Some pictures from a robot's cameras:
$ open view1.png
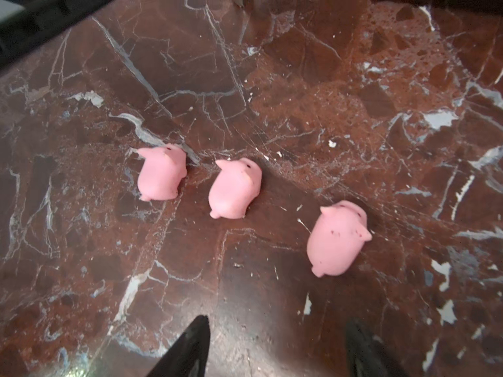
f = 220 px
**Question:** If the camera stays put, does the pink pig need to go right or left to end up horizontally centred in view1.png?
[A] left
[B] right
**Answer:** [A]

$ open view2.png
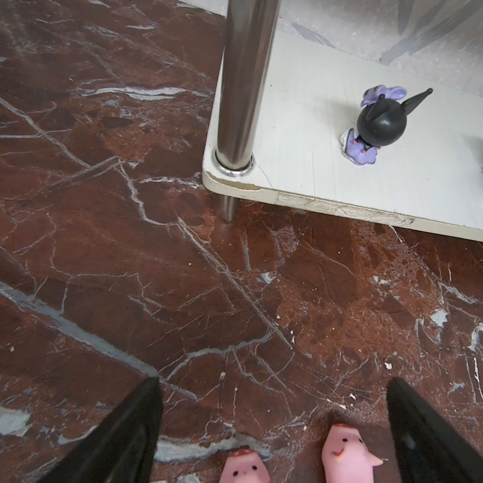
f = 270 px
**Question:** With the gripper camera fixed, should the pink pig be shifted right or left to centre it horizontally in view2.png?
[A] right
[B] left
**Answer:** [B]

